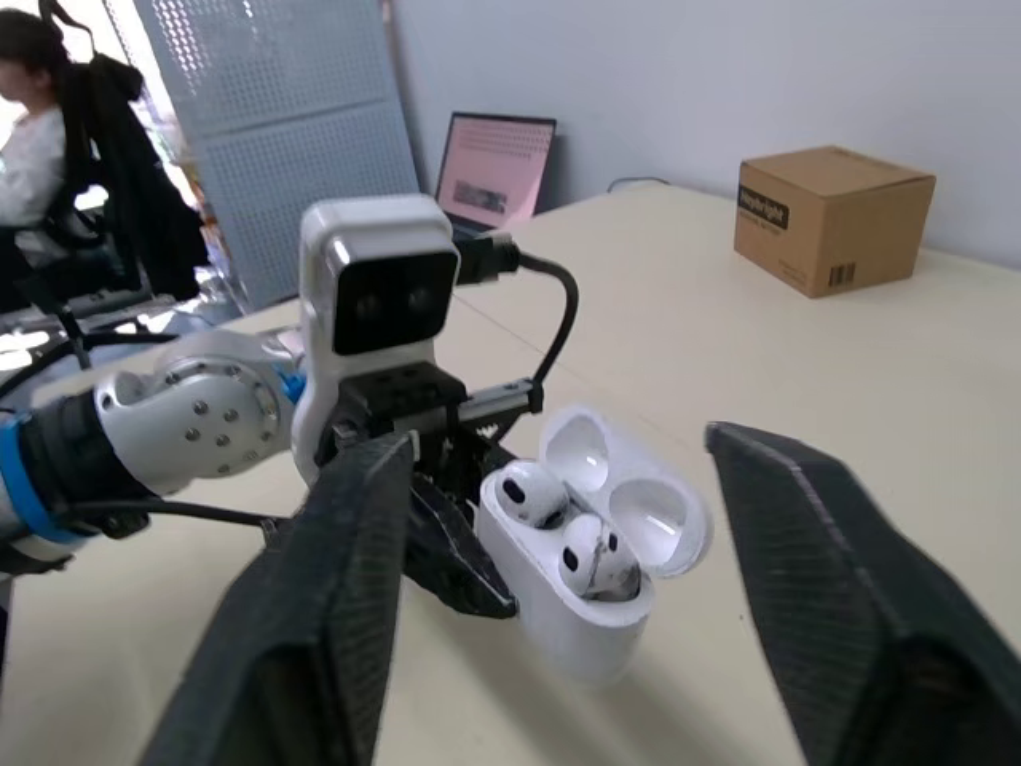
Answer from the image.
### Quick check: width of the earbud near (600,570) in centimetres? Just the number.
1.6

